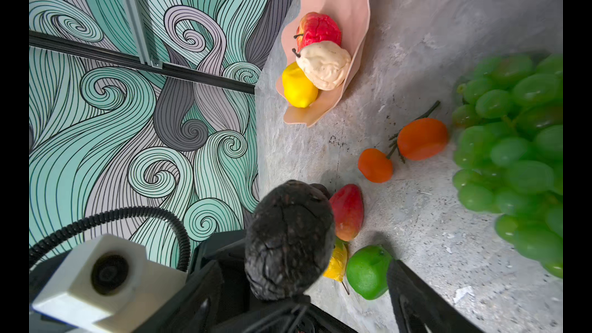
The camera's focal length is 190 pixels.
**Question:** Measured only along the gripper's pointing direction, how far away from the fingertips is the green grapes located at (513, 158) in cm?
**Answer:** About 3.8 centimeters

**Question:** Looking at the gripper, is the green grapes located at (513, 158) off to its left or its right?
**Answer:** Right

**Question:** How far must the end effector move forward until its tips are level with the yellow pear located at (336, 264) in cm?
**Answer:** About 11.8 centimeters

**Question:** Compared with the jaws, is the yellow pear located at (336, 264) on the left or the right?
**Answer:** Right

